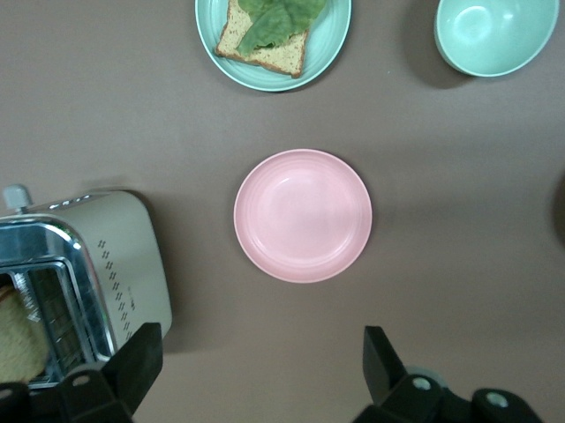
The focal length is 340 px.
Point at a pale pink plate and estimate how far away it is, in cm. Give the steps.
Position in the image: (304, 216)
Edge pixels: (254, 167), (351, 264)
Apparent size = √((351 - 254)² + (264 - 167)²) = 137 px
Actual size ≈ 20.0 cm
Depth = focal length × actual size / apparent size = 340 × 20.0 / 137 = 49.6 cm
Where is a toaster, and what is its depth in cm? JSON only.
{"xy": [79, 281], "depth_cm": 36.3}
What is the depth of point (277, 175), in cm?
50.1
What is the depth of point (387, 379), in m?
0.12
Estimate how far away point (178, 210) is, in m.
0.52
